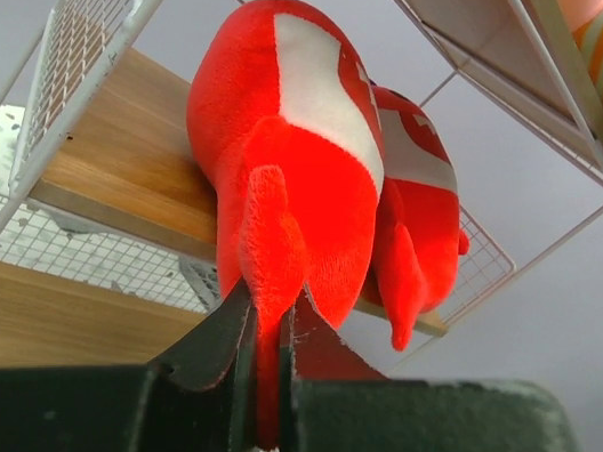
Which is closer to the camera if you compare the point at [369, 350] and the point at [155, 91]?
the point at [369, 350]
Range to the point at [337, 218] in centimetres?
16.0 cm
How far does the point at [378, 279] lie from the point of view of this shot in centimetres?
25.8 cm
Distance from the point at [47, 309] to the point at [538, 39] in centimetres?
41.7 cm
Which is more close to camera, the point at [47, 309] or the point at [538, 39]?
the point at [538, 39]
